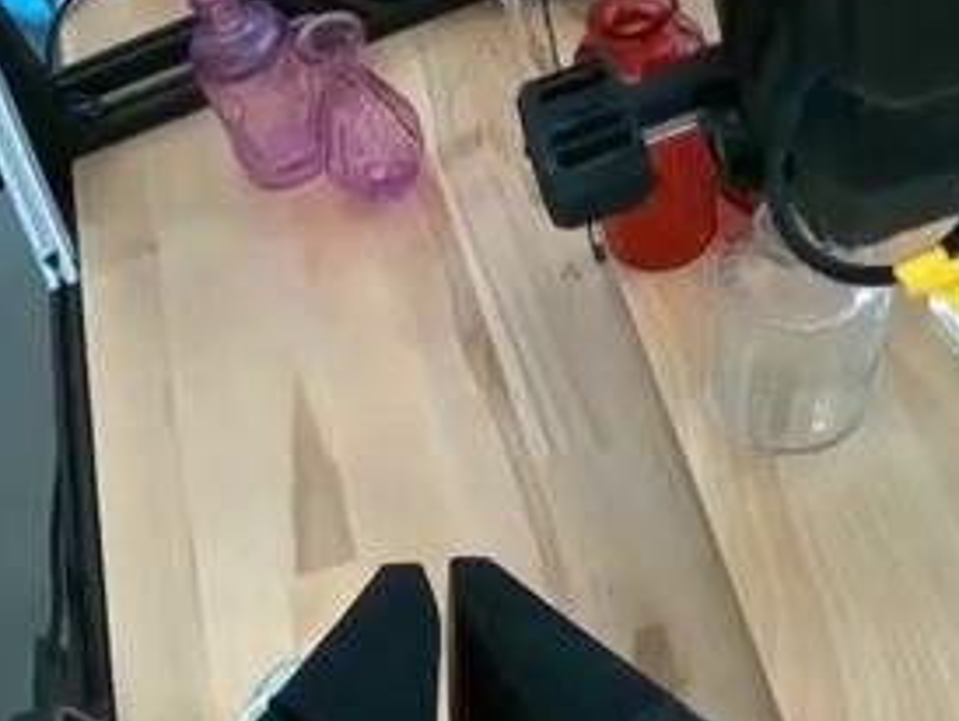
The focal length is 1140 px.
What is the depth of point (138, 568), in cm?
59.0
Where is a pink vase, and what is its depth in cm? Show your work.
Position in the image: (369, 127)
Opposite edges: (342, 16), (387, 200)
Apparent size = √((387 - 342)² + (200 - 16)²) = 189 px
Real size ≈ 10.4 cm
Distance from the camera = focal length · real size / apparent size = 1140 · 10.4 / 189 = 62.7 cm
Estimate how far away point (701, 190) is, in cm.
49.5
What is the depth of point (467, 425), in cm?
57.2
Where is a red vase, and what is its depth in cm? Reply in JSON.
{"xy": [642, 33], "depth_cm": 43.0}
